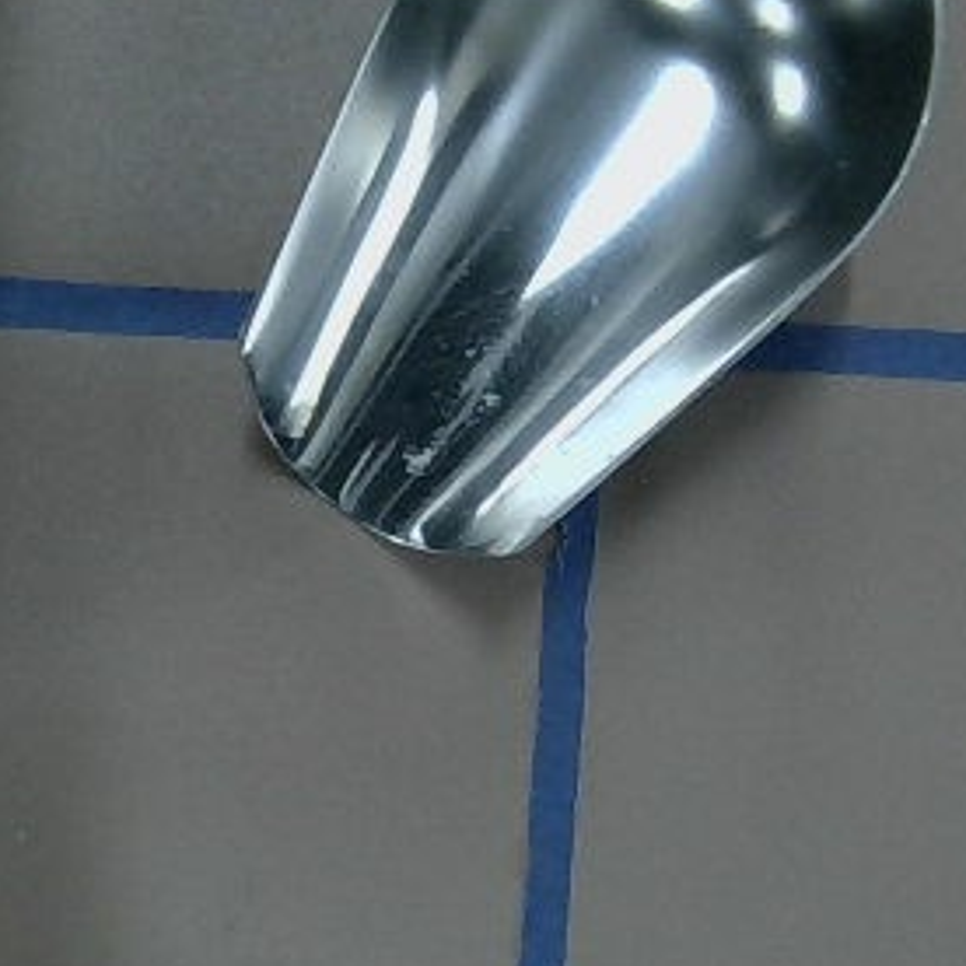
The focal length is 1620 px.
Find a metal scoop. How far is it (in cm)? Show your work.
Pixel: (635, 113)
Edge pixels: (353, 84), (809, 291)
Size in the image = sqrt((809 - 353)**2 + (291 - 84)**2) = 501 px
True size ~ 9.5 cm
Distance from the camera = focal length * true size / size in the image = 1620 * 9.5 / 501 = 30.7 cm
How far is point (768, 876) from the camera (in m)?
0.345
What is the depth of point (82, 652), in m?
0.341
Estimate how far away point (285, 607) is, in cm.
34.0
